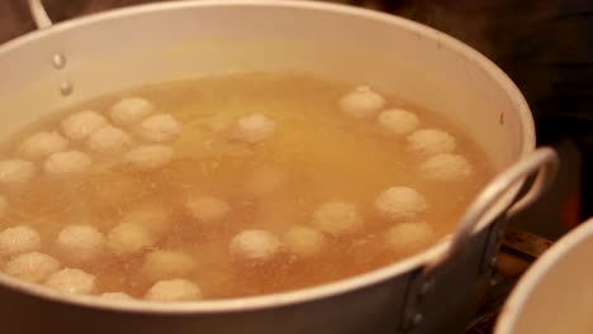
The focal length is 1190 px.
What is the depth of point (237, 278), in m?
0.825
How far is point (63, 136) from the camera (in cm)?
100.5
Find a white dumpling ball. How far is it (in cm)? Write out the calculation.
Location: (174, 291)
Edge pixels: (146, 292), (200, 290)
Size in pixels = sqrt((200 - 146)^2 + (292 - 290)^2) = 54 px
Actual size ≈ 3.7 cm
Depth = focal length * actual size / size in pixels = 1190 * 3.7 / 54 = 81.5 cm
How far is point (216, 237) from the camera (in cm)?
87.6
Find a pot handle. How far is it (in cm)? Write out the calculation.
Location: (496, 194)
Edge pixels: (425, 268), (555, 152)
Size in pixels = sqrt((555 - 425)^2 + (268 - 152)^2) = 174 px
Actual size ≈ 10.0 cm
Depth = focal length * actual size / size in pixels = 1190 * 10.0 / 174 = 68.4 cm
